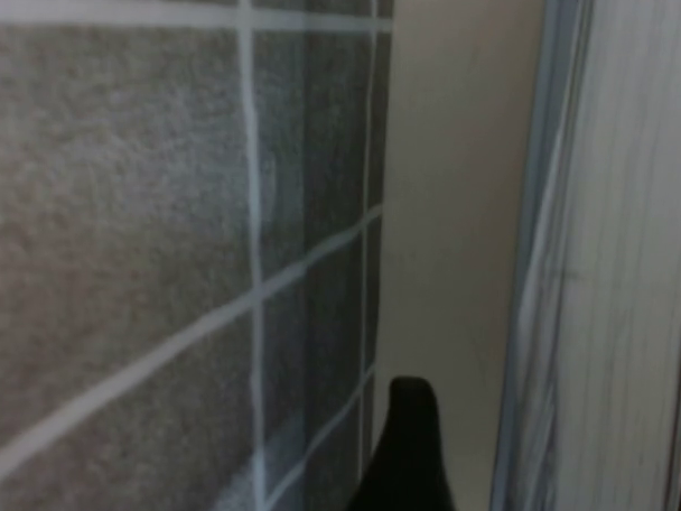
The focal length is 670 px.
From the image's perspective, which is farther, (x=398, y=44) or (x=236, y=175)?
(x=398, y=44)

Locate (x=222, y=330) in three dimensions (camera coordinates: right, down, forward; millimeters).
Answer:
(-15, 9, 83)

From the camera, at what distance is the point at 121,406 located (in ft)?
0.231

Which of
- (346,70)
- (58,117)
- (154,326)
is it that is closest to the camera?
(58,117)

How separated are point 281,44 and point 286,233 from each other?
0.026 m

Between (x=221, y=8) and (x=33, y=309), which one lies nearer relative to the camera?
(x=33, y=309)

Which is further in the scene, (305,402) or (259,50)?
(305,402)

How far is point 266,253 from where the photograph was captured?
0.091 metres

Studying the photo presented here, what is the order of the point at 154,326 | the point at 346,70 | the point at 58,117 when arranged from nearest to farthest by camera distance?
1. the point at 58,117
2. the point at 154,326
3. the point at 346,70

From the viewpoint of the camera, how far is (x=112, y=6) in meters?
0.065

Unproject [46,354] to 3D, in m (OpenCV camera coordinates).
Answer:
(-0.025, 0.008, 0.058)

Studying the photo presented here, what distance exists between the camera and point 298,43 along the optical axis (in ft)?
0.301

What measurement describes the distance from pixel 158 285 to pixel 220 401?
0.058 ft

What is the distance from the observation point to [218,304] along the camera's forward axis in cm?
8.1

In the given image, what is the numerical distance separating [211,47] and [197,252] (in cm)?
2.3

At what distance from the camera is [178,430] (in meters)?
0.077

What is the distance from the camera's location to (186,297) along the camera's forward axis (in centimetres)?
7.5

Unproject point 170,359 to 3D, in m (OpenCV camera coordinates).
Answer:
(-0.019, 0.011, 0.074)

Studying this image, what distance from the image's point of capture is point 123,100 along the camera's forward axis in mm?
68

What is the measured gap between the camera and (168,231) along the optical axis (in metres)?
0.075

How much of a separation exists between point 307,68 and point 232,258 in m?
0.030
